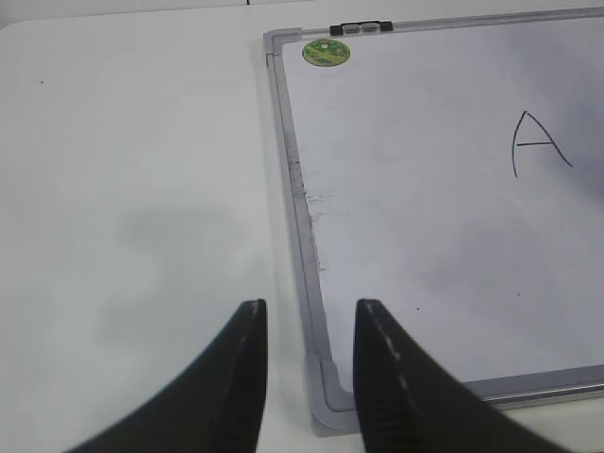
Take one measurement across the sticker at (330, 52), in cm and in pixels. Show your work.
Real size ≈ 5.4 cm
Opposite edges: (303, 52), (350, 52)
Size in pixels = 350 − 303 = 47 px
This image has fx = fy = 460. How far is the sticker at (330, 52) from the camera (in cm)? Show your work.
Depth = focal length × real size / size in pixels = 460 × 5.4 / 47 = 52.9 cm
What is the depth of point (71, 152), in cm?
44.4
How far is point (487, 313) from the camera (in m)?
0.33
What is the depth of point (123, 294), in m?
0.35
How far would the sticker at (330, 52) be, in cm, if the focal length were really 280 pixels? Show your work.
Depth = focal length × real size / size in pixels = 280 × 5.4 / 47 = 32.2 cm
